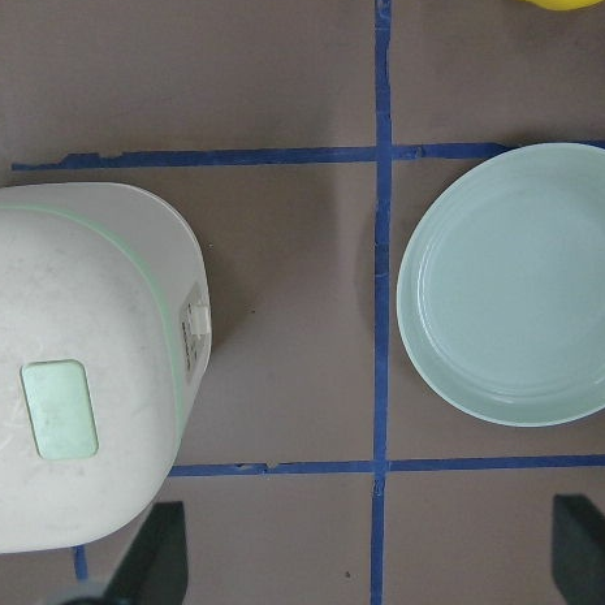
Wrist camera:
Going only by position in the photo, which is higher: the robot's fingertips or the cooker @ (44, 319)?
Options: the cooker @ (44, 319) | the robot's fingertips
the cooker @ (44, 319)
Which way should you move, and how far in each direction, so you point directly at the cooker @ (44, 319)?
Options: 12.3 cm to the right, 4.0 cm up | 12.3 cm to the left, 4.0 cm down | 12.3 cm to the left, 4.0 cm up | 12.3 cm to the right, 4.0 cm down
12.3 cm to the left, 4.0 cm up
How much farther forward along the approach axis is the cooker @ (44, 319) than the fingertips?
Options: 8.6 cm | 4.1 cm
8.6 cm
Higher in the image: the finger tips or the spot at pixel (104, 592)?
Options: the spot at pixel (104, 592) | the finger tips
the finger tips
